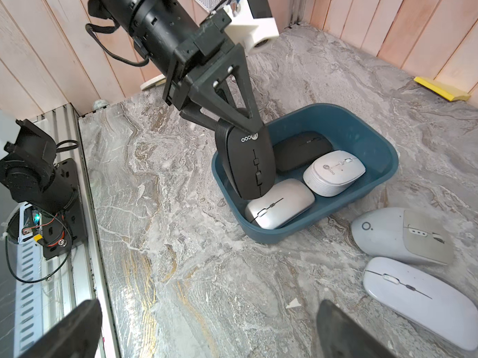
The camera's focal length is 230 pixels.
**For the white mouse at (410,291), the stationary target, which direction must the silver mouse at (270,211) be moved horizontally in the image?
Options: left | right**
right

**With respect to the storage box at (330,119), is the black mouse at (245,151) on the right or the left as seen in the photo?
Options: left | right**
left

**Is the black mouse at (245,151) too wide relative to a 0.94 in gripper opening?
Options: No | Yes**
Yes

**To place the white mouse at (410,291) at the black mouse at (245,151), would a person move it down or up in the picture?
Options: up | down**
up

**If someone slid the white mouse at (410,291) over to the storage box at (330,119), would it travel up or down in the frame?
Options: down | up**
up

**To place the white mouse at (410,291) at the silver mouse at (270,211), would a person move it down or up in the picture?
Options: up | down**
up

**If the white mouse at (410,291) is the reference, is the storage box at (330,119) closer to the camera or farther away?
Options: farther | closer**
farther

